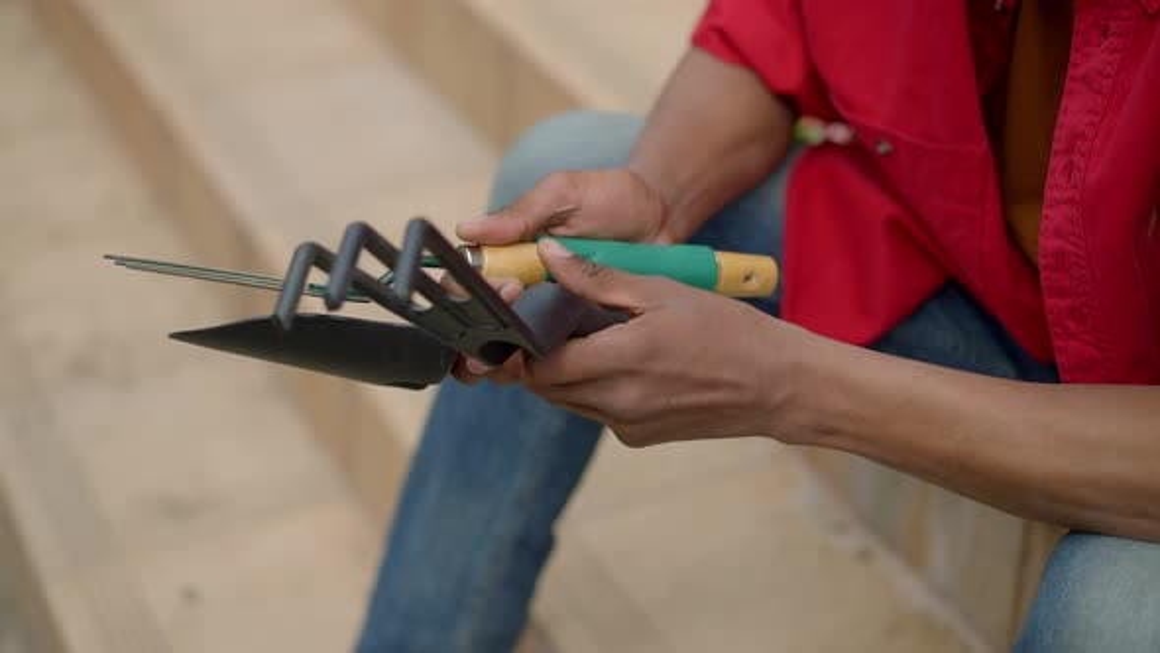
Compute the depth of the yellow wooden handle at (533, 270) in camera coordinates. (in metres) 0.914 metres.
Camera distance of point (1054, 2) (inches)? 36.8 inches.
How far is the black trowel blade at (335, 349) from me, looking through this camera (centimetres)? 84.9 centimetres.
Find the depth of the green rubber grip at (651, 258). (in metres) 0.939 metres.
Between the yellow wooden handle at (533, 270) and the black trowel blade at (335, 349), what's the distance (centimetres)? 10.7 centimetres.
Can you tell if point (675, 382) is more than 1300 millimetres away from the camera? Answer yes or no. No.
